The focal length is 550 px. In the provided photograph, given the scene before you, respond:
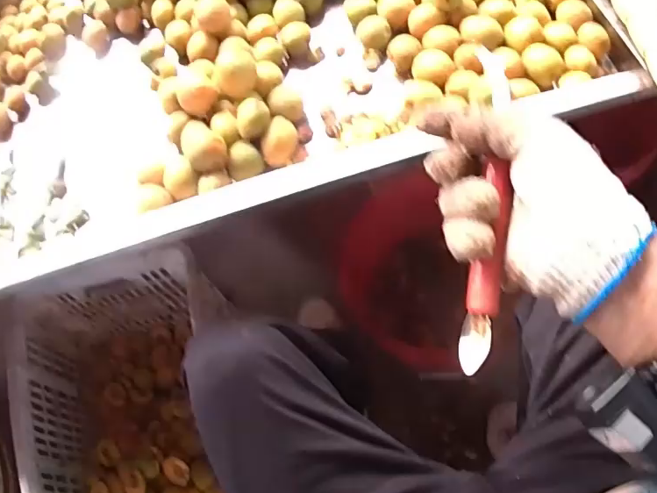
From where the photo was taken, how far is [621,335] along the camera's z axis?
24.4 centimetres

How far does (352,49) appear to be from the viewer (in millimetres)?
633

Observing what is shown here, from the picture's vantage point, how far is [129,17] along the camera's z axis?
72.1cm

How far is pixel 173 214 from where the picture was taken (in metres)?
0.56

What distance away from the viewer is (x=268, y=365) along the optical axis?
1.442 ft

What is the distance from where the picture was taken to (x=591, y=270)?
9.35 inches

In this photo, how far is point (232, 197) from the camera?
0.55 meters

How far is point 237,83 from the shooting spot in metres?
0.58
